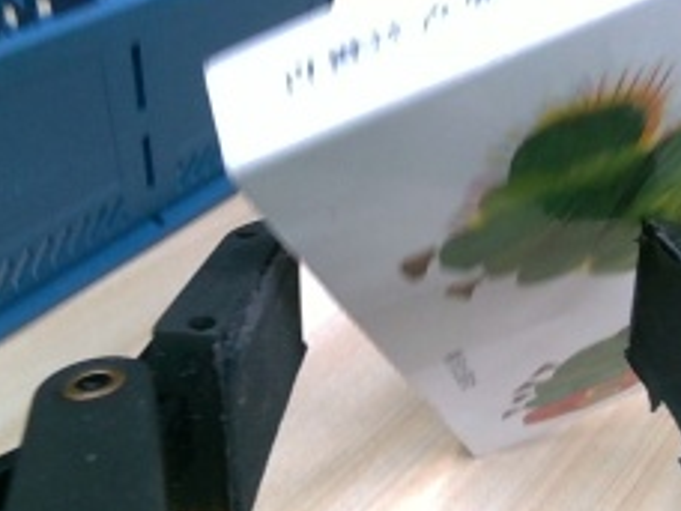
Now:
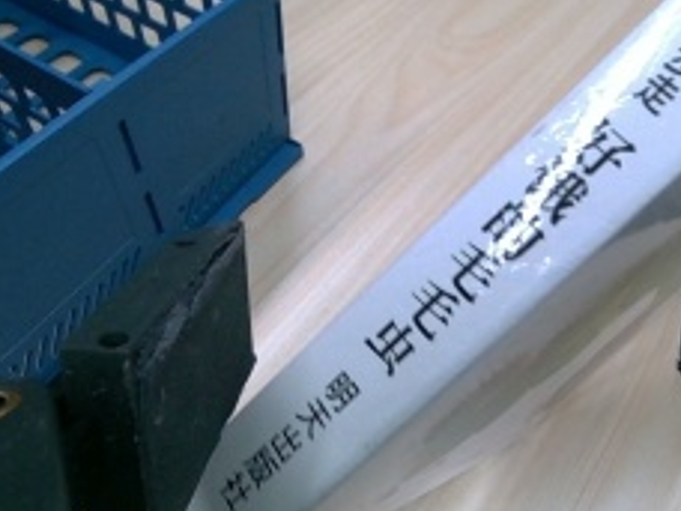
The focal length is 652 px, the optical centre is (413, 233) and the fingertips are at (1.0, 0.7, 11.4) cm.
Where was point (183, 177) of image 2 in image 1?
[189, 129]
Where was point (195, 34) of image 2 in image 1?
out of view
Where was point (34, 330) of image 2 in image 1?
out of view
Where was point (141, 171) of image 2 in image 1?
[145, 109]
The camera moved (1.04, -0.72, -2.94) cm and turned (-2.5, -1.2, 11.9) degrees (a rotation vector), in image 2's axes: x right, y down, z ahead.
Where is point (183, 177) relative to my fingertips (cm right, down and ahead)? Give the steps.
In image 1: (189, 129)
Lens distortion: small
Corrected for the turn = (189, 129) rotated by (2.5, 1.2, -11.9) degrees = (183, 148)
Shift in y = 148 - 177 = -29 px
Pixels from centre = 148 - 233 = -85 px
Depth = (focal length * move down - pixels from centre * move ahead) / shift = (652 * (-0.72) - (-85) * (-2.94)) / (-29) = (-469.44 - 249.9) / (-29) = -719.34 / (-29) = 24.8 cm
Right of the camera = (x - centre x) * depth / focal length = (183 - 413) * 24.8 / 652 = -8.7 cm
Down from the camera = (y - centre y) * depth / focal length = (177 - 233) * 24.8 / 652 = -2.1 cm
Offset = (right, down, depth) - fingertips = (-8.7, -2.1, 24.8) - (1.0, 0.7, 11.4) = (-9.7, -2.8, 13.4) cm
Would closing now pinch that exact spot? no
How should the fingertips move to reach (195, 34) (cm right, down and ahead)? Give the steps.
In image 1: out of view, so can't triangulate
Depth by eye ~ 21.9 cm
Right of the camera = (x - centre x) * depth / focal length = (195 - 413) * 21.9 / 652 = -7.3 cm
Down from the camera = (y - centre y) * depth / focal length = (34 - 233) * 21.9 / 652 = -6.7 cm
Offset = (right, down, depth) - fingertips = (-7.3, -6.7, 21.9) - (1.0, 0.7, 11.4) = (-8.3, -7.4, 10.5) cm
Would closing now pinch that exact spot? no
